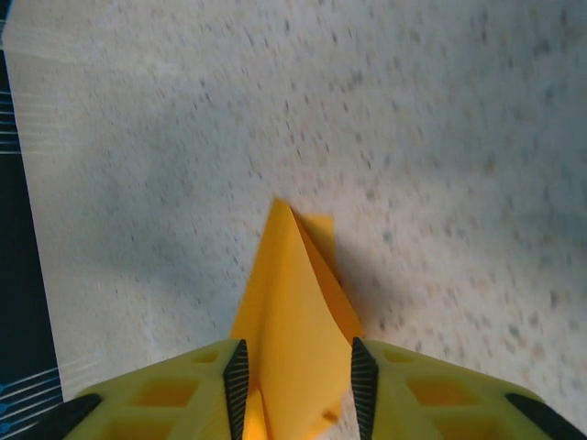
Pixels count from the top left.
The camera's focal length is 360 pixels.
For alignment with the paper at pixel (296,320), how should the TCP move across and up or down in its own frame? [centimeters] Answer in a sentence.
The sideways and vertical offset from the gripper's axis to the paper at pixel (296,320) is 0.1 centimeters left and 4.7 centimeters down.

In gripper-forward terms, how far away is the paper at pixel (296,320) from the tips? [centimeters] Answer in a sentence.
The along-axis distance from the fingertips to the paper at pixel (296,320) works out to 6.7 centimeters.

